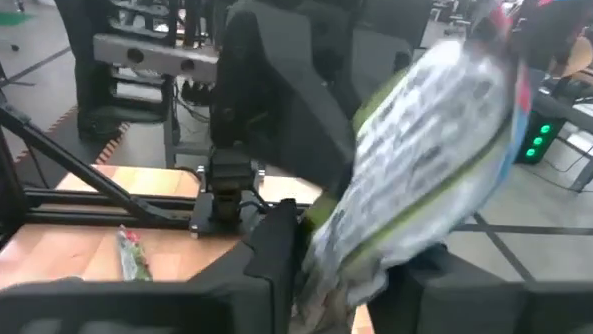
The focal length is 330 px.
Question: Need to know the nearer one: pixel (560, 178) or pixel (57, 239).
Answer: Pretty sure it's pixel (57, 239).

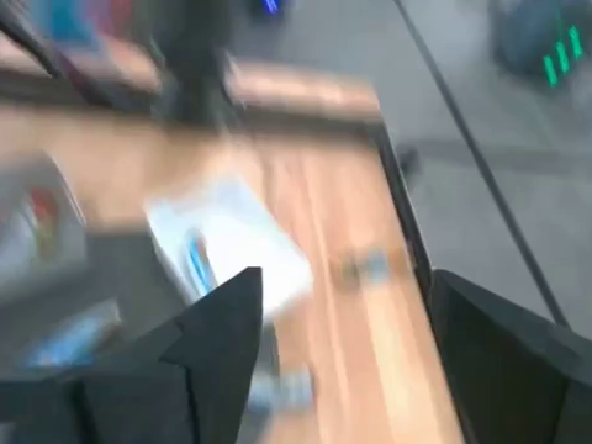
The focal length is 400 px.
Question: Need to know the nearer one: pixel (121, 112) or pixel (35, 276).
Answer: Pretty sure it's pixel (35, 276).

